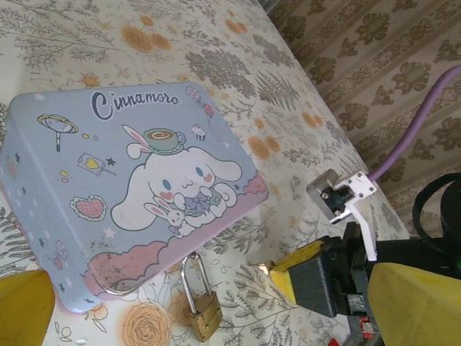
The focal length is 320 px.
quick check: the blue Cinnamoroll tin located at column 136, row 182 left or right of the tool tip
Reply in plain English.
The blue Cinnamoroll tin located at column 136, row 182 lies to the gripper's left.
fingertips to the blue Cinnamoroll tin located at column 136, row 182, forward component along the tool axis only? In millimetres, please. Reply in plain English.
The gripper's remaining advance to be level with the blue Cinnamoroll tin located at column 136, row 182 is 105 mm.
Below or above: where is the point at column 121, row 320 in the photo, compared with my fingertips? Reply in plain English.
In the photo, the point at column 121, row 320 is below the fingertips.
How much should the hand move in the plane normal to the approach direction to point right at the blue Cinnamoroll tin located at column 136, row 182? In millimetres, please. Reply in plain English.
The sideways and vertical offset from the gripper's axis to the blue Cinnamoroll tin located at column 136, row 182 is 44 mm to the left and 23 mm down.
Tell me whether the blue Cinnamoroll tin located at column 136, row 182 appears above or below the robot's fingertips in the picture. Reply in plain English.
The blue Cinnamoroll tin located at column 136, row 182 appears above the robot's fingertips in the picture.
